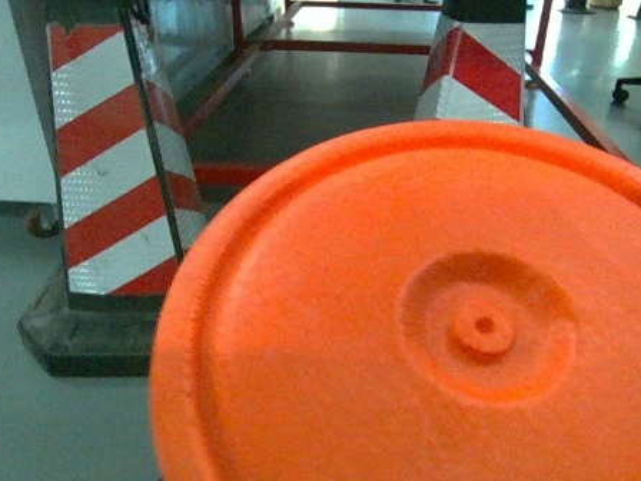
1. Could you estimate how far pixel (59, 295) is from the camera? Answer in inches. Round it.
About 38 inches.
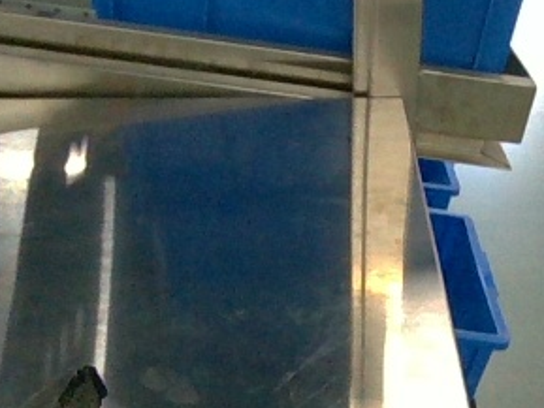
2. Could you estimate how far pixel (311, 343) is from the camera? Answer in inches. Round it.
About 17 inches.
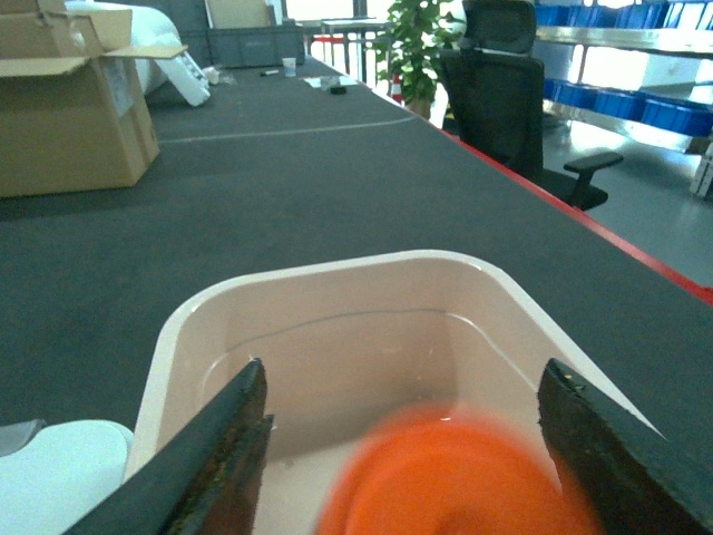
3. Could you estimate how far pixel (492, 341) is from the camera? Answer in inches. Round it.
About 12 inches.
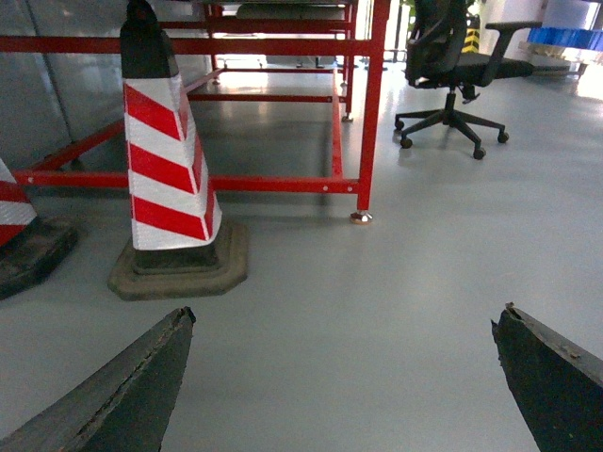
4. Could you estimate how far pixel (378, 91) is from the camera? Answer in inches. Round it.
About 43 inches.
